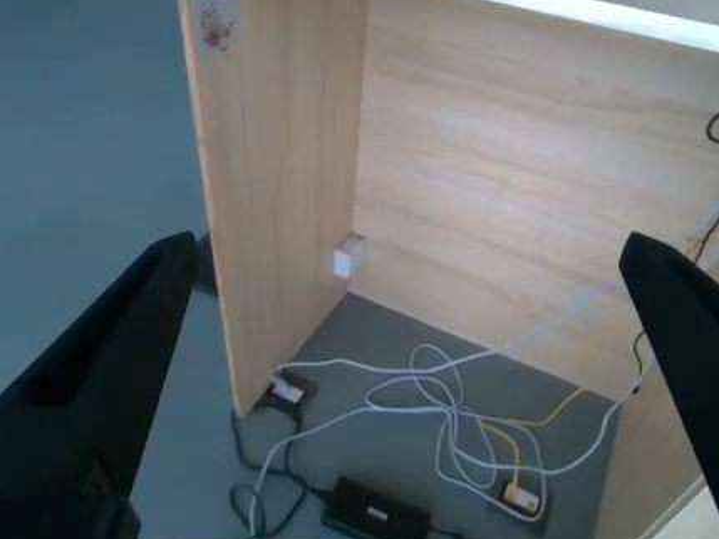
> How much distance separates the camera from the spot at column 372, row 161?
1.184 meters
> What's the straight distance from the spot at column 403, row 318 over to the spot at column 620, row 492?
0.610 meters
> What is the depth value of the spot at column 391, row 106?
1.088 meters
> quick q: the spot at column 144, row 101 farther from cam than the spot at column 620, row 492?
Yes
